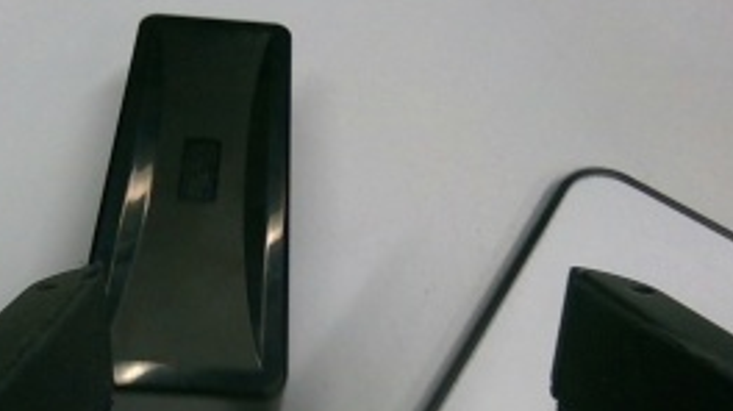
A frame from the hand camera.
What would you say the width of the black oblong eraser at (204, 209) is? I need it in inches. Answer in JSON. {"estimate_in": 1.9}
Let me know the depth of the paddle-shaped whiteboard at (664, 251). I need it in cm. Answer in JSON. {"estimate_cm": 19.5}
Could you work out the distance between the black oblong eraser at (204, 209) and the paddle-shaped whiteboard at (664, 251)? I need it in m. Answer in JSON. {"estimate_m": 0.150}
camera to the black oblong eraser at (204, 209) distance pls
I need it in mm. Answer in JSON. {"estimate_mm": 160}
